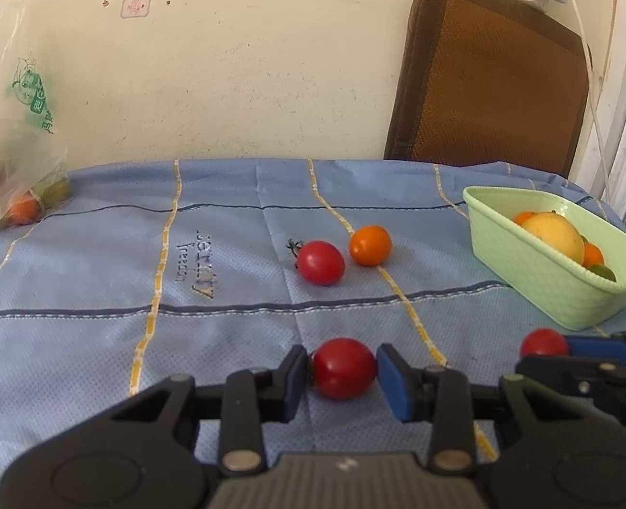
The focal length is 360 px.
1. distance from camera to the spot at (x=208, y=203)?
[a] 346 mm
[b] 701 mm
[a]
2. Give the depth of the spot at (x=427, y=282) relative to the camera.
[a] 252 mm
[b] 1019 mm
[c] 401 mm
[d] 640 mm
[a]
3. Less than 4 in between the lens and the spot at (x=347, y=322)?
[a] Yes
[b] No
[b]
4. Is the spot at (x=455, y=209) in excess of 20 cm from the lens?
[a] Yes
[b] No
[a]
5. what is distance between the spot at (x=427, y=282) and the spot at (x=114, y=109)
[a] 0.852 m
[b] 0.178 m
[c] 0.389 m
[c]
